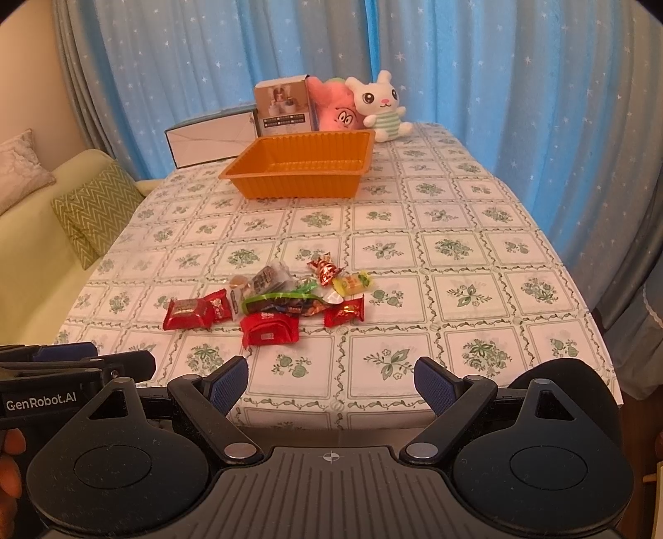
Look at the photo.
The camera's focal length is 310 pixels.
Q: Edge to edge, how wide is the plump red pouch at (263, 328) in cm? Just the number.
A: 3.4
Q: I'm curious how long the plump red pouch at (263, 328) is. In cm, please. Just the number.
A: 6.1
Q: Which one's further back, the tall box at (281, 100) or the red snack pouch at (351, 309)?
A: tall box
